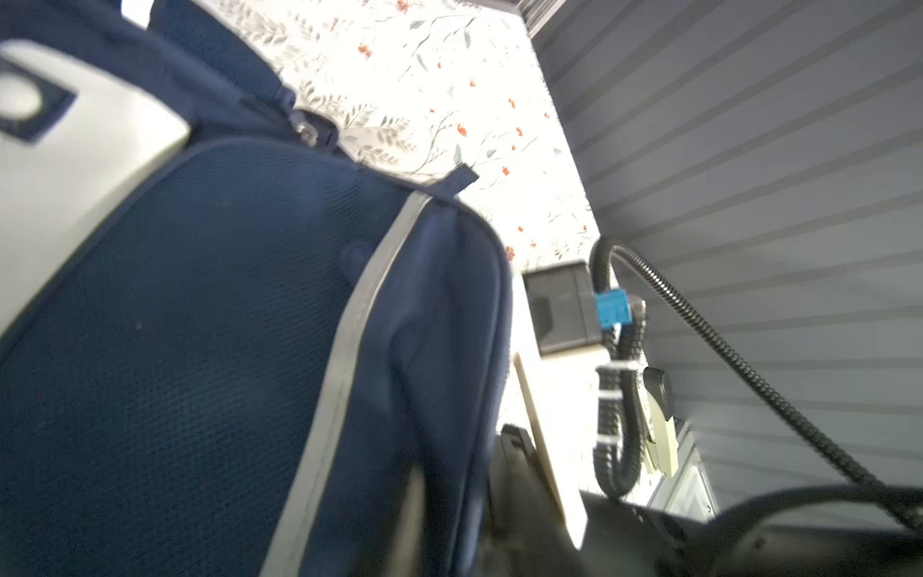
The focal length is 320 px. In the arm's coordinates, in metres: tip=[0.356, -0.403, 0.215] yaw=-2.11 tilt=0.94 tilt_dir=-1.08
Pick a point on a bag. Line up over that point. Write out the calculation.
Bag: at (165, 323)
Going straight down, the gripper lands at: (311, 426)
Error right in the image ≈ -0.081 m
Error up in the image ≈ 0.045 m
Image right, in the arm's axes = (cos(yaw), sin(yaw)) = (cos(-2.11), sin(-2.11)) = (-0.513, -0.858)
Image up, in the arm's axes = (-sin(yaw), cos(yaw)) = (0.858, -0.513)
Move = error right * image right + error up * image up = -0.081 * (-0.513, -0.858) + 0.045 * (0.858, -0.513) = (0.080, 0.046) m
New position = tip + move = (0.356, -0.403) + (0.080, 0.046) = (0.436, -0.357) m
Length of the move = sqrt(0.080^2 + 0.046^2) = 0.092 m
Lined up before moving (within 0.02 m)? 0.092 >= 0.02, so no
